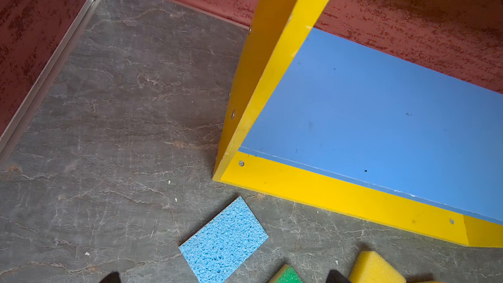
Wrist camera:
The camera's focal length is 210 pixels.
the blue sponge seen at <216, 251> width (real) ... 7.5 centimeters
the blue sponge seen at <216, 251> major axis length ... 11.9 centimeters
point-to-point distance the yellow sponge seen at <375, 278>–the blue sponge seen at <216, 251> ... 25.6 centimeters
